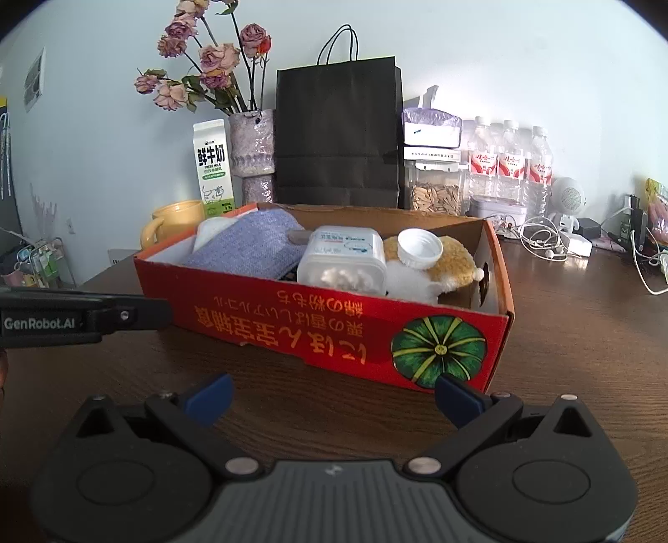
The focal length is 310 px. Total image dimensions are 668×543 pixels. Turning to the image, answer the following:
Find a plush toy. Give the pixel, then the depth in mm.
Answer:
(443, 259), 278 mm

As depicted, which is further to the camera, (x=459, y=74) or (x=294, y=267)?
(x=459, y=74)

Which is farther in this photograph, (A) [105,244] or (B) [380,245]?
(A) [105,244]

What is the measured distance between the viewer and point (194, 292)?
9.40 inches

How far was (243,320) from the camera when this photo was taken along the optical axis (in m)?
0.232

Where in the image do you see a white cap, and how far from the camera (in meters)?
(420, 249), 0.261 meters

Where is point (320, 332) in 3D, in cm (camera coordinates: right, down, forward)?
(-0.9, 2.1, 20.7)

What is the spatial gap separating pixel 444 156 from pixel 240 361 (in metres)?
0.443

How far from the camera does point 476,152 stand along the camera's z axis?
20.43 inches

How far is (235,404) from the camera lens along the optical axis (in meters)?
0.199

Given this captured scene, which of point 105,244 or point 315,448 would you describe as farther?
point 105,244

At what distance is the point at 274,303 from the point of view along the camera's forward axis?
209 mm

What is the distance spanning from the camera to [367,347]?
19.9 cm

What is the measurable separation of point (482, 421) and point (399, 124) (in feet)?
1.817

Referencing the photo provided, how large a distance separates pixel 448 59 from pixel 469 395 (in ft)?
2.235

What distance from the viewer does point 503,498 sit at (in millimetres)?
41

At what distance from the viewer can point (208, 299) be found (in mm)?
237

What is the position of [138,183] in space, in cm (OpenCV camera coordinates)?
(-69.3, -41.4, 88.1)

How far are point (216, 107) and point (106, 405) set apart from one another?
0.685 metres
